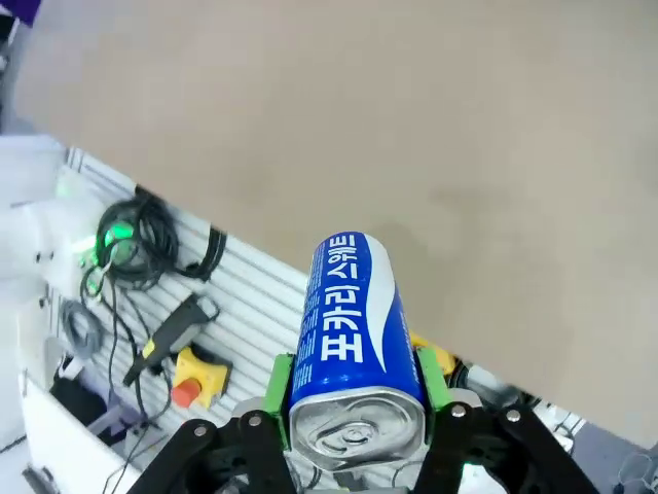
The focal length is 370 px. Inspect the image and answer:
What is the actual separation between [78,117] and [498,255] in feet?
1.851

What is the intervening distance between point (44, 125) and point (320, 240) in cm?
48.5

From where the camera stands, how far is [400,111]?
12.94 inches

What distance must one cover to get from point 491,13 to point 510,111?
0.335 feet

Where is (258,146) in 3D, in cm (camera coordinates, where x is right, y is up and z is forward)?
(-7.4, 11.4, 36.9)

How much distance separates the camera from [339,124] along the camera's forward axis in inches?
13.57

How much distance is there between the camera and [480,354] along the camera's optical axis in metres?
0.362

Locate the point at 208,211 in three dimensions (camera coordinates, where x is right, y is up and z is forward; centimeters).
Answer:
(-13.7, 5.0, 39.8)

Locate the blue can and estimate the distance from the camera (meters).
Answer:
(350,329), 0.125 meters

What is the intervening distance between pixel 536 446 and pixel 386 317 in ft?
0.233

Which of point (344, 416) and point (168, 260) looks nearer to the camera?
point (344, 416)

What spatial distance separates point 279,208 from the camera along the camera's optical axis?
0.378 meters

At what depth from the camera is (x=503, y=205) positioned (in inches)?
12.82

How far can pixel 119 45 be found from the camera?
1.242 ft

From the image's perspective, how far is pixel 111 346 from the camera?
2.127ft

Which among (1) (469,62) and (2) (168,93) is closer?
(1) (469,62)

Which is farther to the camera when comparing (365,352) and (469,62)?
(469,62)

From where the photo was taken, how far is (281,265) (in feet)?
1.735
